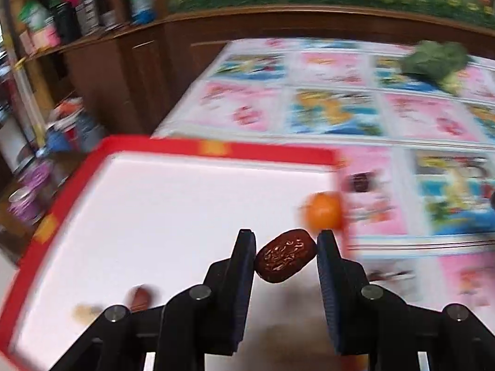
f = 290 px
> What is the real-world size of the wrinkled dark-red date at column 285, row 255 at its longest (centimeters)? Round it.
3 centimeters
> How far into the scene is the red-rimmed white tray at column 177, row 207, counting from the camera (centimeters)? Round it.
25 centimeters
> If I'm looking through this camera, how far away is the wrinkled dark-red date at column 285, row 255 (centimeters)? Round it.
11 centimeters
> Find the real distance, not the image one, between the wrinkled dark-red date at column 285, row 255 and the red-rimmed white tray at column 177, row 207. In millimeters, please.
170 millimeters
